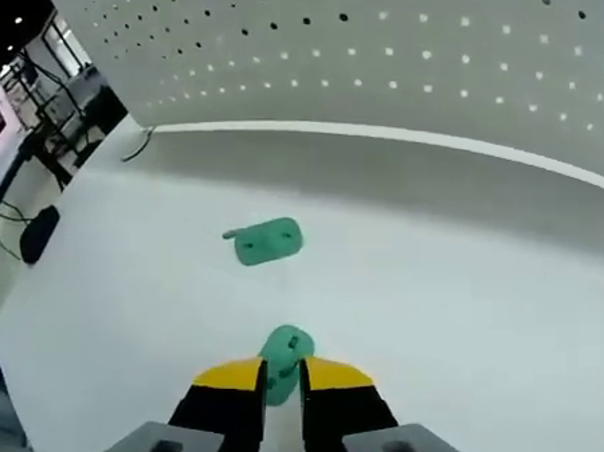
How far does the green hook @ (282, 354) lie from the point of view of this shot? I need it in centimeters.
About 13.3 cm
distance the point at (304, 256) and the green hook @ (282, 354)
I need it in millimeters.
About 63 mm
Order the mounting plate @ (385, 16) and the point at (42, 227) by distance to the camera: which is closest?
The mounting plate @ (385, 16)
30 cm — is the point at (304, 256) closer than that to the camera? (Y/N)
Y
